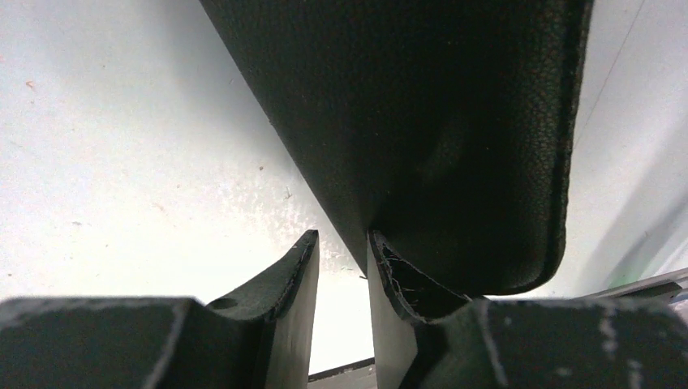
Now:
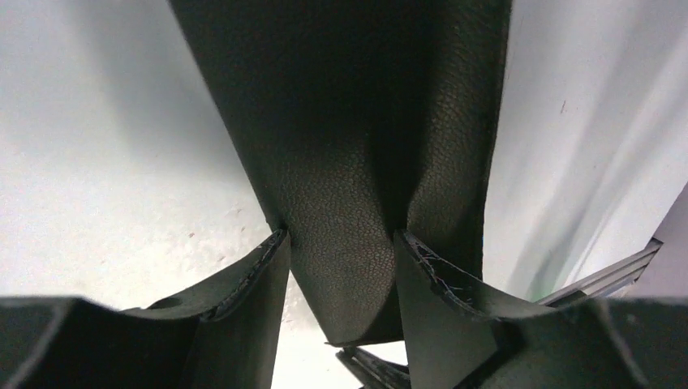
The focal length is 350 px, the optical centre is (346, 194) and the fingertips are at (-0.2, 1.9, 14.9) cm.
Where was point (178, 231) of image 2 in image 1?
[248, 163]
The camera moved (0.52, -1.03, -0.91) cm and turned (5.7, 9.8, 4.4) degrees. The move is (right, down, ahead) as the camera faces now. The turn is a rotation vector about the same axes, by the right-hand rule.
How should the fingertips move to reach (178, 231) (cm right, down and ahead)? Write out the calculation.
In image 1: (248, 163)
Lens distortion: small
Corrected for the turn = (248, 163) rotated by (-5.7, -9.8, -4.4) degrees = (179, 208)
Shift in y = 208 - 231 = -23 px
Pixels from centre = 208 - 194 = 14 px
Depth = (focal length * move down - pixels from centre * move ahead) / shift = (350 * (-1.03) - 14 * (-0.91)) / (-23) = (-360.5 - (-12.74)) / (-23) = -347.76 / (-23) = 15.1 cm
Right of the camera = (x - centre x) * depth / focal length = (178 - 346) * 15.1 / 350 = -7.2 cm
Down from the camera = (y - centre y) * depth / focal length = (231 - 194) * 15.1 / 350 = 1.6 cm
From the fingertips = (right, down, depth) - fingertips = (-7.2, 1.6, 15.1) - (-0.2, 1.9, 14.9) = (-7.0, -0.3, 0.2) cm
Would closing now pinch that exact spot? no
